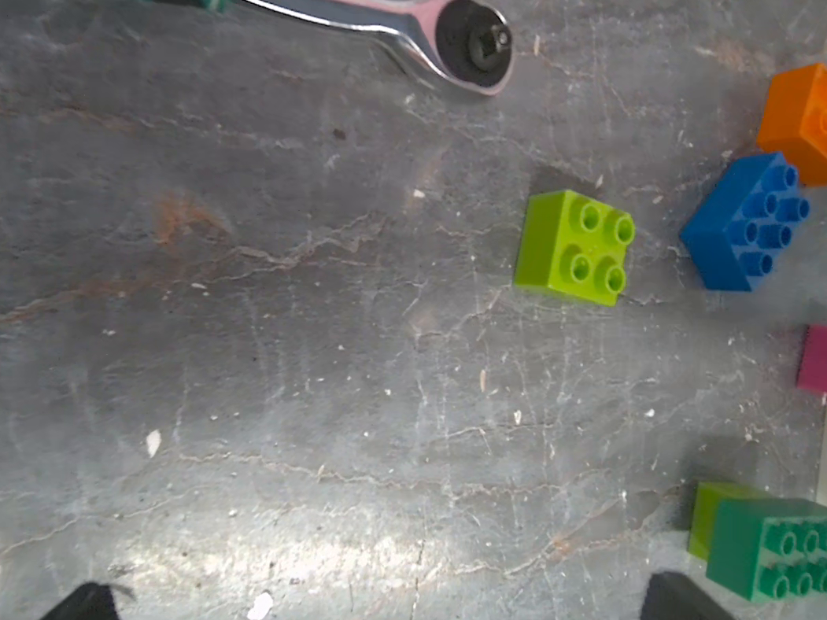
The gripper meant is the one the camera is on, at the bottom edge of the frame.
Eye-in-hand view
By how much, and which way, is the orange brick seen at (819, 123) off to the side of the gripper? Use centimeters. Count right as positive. 18.9
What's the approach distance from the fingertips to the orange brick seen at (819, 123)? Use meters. 0.173
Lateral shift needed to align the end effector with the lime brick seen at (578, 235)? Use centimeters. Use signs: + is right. 6.9
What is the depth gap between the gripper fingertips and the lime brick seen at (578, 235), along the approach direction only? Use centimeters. 10.9
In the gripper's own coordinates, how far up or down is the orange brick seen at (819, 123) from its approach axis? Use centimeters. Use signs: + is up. 5.6
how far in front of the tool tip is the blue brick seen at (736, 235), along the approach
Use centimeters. 14.2
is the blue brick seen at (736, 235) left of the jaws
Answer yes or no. No.
